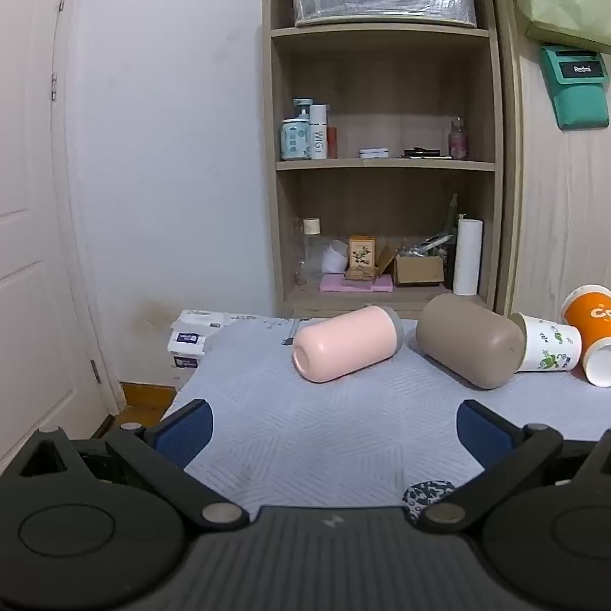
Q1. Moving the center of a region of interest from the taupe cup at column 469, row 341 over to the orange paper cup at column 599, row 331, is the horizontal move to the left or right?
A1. Right.

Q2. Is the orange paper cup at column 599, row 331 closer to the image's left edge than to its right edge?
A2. No.

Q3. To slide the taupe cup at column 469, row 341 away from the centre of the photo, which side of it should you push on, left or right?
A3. Left.

